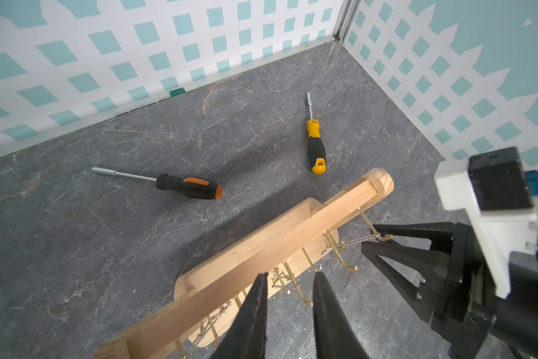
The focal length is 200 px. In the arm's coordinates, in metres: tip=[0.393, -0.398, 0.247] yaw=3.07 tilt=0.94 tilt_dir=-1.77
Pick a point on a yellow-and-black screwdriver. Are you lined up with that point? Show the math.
Yellow-and-black screwdriver: pixel (316, 145)
Where the gripper would land if lowered straight down: (264, 283)
Gap right in the picture ≈ 0.087 m
Gap up in the picture ≈ 0.219 m
Picture right, in the arm's axes = (cos(yaw), sin(yaw)) = (cos(3.07), sin(3.07)) = (-0.997, 0.072)
Picture up, in the arm's axes = (-sin(yaw), cos(yaw)) = (-0.072, -0.997)
Move = gap right · picture right + gap up · picture up = 0.087 · (-0.997, 0.072) + 0.219 · (-0.072, -0.997) = (-0.103, -0.212) m
Target = tip + move = (0.393, -0.398) + (-0.103, -0.212) = (0.290, -0.610) m
Length of the move = √((-0.103)² + (-0.212)²) = 0.236 m
Lined up (within 0.02 m)? 0.236 ≥ 0.02, so no
